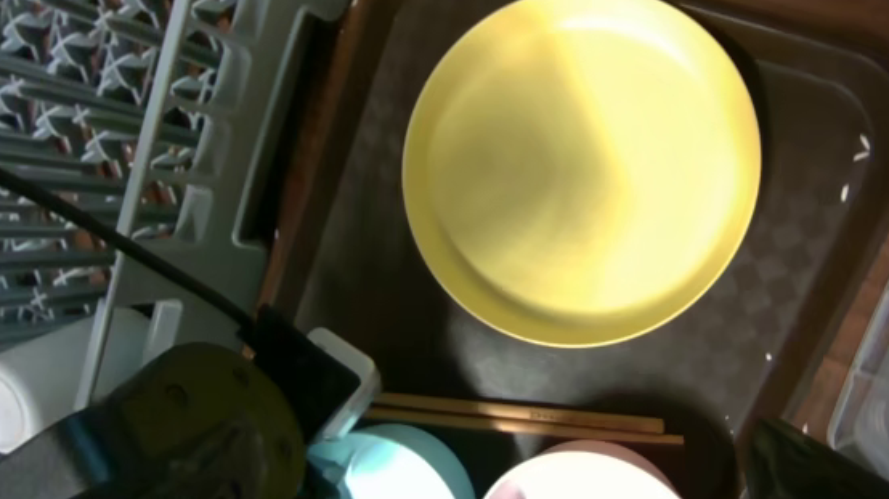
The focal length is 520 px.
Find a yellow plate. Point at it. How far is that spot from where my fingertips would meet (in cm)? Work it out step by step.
Where the fingertips would meet: at (496, 460), depth ≈ 9.5 cm
Yellow plate: at (583, 153), depth ≈ 28.4 cm
Ahead = object depth − fingertip depth = 28.4 − 9.5 = 18.9 cm
Right of the fingertips ≈ 4.7 cm
Down from the fingertips ≈ -9.8 cm
Total distance = √(ahead² + right² + down²) = √(18.9² + 4.7² + (-9.8)²) = 21.8 cm
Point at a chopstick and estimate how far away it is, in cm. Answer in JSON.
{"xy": [639, 424], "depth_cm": 28.1}
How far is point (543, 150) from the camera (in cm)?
29.0
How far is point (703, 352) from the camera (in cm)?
27.3
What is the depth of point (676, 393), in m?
0.278
